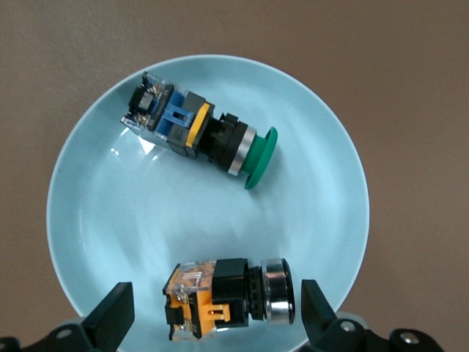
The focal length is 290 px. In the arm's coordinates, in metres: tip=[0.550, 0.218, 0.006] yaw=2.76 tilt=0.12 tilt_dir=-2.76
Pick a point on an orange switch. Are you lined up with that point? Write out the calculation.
Orange switch: pixel (223, 298)
Going straight down, the gripper lands at: (219, 286)
Error right in the picture ≈ 0.002 m
Error up in the picture ≈ 0.001 m
Picture right, in the arm's axes = (cos(yaw), sin(yaw)) = (cos(2.76), sin(2.76)) = (-0.928, 0.372)
Picture up, in the arm's axes = (-sin(yaw), cos(yaw)) = (-0.372, -0.928)
Move = error right * picture right + error up * picture up = 0.002 * (-0.928, 0.372) + 0.001 * (-0.372, -0.928) = (-0.002, 0.000) m
Goal = tip + move = (0.550, 0.218) + (-0.002, 0.000) = (0.548, 0.218) m
Distance to move = sqrt((-0.002)^2 + 0.000^2) = 0.002 m
Lined up (within 0.02 m)? 0.002 < 0.02, so yes
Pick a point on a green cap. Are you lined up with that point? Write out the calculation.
Green cap: pixel (259, 157)
Going straight down, the gripper lands at: (219, 286)
Error right in the picture ≈ 0.023 m
Error up in the picture ≈ 0.074 m
Picture right, in the arm's axes = (cos(yaw), sin(yaw)) = (cos(2.76), sin(2.76)) = (-0.928, 0.372)
Picture up, in the arm's axes = (-sin(yaw), cos(yaw)) = (-0.372, -0.928)
Move = error right * picture right + error up * picture up = 0.023 * (-0.928, 0.372) + 0.074 * (-0.372, -0.928) = (-0.049, -0.060) m
Goal = tip + move = (0.550, 0.218) + (-0.049, -0.060) = (0.501, 0.158) m
Distance to move = sqrt((-0.049)^2 + (-0.060)^2) = 0.077 m
Lined up (within 0.02 m)? 0.077 >= 0.02, so no
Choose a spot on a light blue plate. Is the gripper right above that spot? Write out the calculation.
Light blue plate: pixel (109, 220)
Going straight down, the gripper lands at: (219, 286)
Error right in the picture ≈ -0.066 m
Error up in the picture ≈ 0.038 m
Picture right, in the arm's axes = (cos(yaw), sin(yaw)) = (cos(2.76), sin(2.76)) = (-0.928, 0.372)
Picture up, in the arm's axes = (-sin(yaw), cos(yaw)) = (-0.372, -0.928)
Move = error right * picture right + error up * picture up = -0.066 * (-0.928, 0.372) + 0.038 * (-0.372, -0.928) = (0.047, -0.060) m
Goal = tip + move = (0.550, 0.218) + (0.047, -0.060) = (0.597, 0.158) m
Distance to move = sqrt(0.047^2 + (-0.060)^2) = 0.076 m
Lined up (within 0.02 m)? 0.076 >= 0.02, so no
